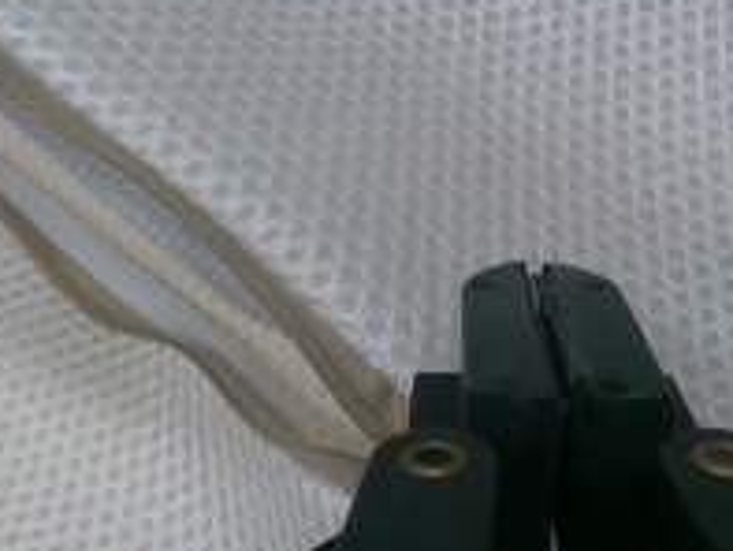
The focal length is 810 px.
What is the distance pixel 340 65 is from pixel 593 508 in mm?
127

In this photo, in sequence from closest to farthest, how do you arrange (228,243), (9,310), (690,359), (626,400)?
(626,400) → (690,359) → (228,243) → (9,310)

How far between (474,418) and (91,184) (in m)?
0.13

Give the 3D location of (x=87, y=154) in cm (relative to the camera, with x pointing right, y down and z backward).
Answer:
(-6.0, -2.6, -18.5)

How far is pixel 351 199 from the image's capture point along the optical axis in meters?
0.16

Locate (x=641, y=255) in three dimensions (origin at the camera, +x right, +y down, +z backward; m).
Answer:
(0.051, -0.004, -0.146)

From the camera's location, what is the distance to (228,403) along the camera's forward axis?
0.16 m

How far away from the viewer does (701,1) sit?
0.545 feet

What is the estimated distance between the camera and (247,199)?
0.16 meters

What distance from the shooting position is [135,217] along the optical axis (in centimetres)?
17.8

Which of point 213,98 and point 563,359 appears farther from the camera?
point 213,98

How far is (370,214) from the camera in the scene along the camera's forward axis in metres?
0.16

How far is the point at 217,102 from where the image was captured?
0.574ft

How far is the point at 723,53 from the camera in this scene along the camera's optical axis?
0.16 metres

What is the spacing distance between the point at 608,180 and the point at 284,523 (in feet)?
0.29

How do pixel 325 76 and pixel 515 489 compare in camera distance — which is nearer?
pixel 515 489

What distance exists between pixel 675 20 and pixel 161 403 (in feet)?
0.43

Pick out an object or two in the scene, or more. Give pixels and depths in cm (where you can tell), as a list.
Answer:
- mesh (604, 39)
- zipper (139, 281): 17.3 cm
